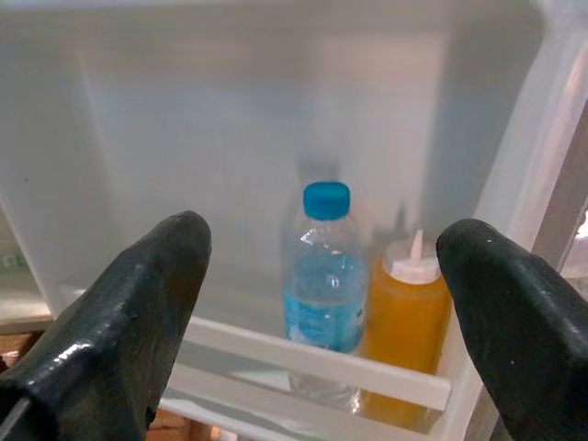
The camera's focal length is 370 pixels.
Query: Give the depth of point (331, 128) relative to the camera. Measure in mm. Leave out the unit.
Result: 276
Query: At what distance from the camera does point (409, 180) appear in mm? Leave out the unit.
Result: 275
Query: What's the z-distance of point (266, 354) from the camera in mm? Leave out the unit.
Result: 268
